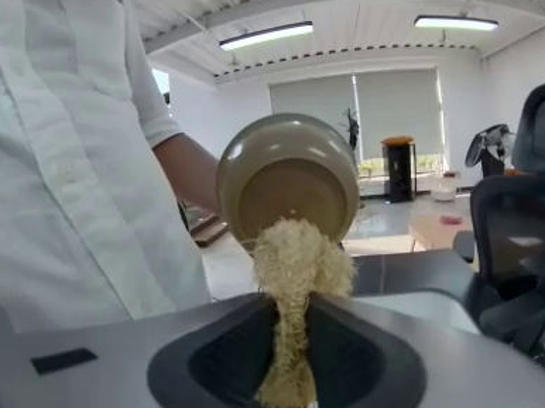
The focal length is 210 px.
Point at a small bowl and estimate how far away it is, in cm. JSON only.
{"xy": [287, 164], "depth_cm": 11.3}
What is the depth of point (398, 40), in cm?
298.7
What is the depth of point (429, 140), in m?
3.569
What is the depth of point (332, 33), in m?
2.789
